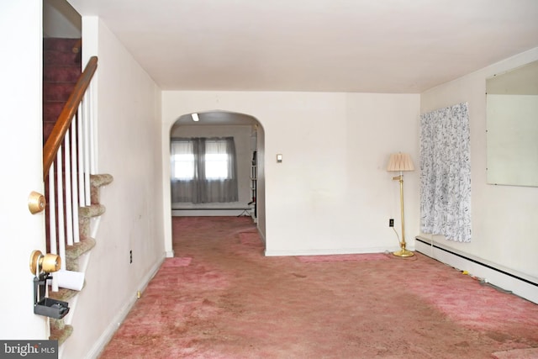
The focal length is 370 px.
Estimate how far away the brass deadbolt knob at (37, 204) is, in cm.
90.4
